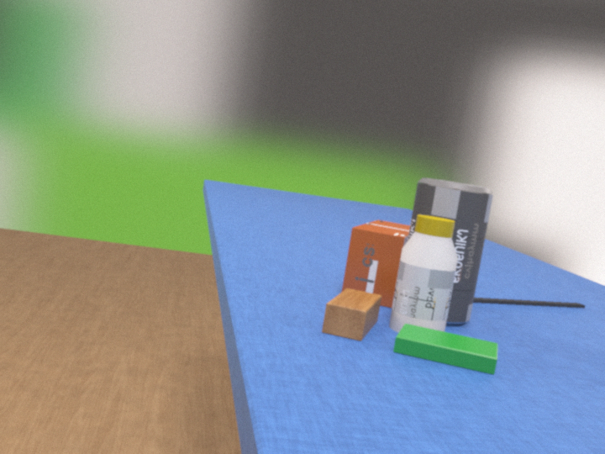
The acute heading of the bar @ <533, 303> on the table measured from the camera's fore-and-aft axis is 63 deg.
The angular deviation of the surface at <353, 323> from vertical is 0 deg.
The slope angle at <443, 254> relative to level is 63 deg.
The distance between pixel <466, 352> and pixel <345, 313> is 3.6 inches.
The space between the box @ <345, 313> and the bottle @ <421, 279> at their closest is 0.4 inches.
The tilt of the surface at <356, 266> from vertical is 0 deg.
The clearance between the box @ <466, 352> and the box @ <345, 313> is 1.0 inches.
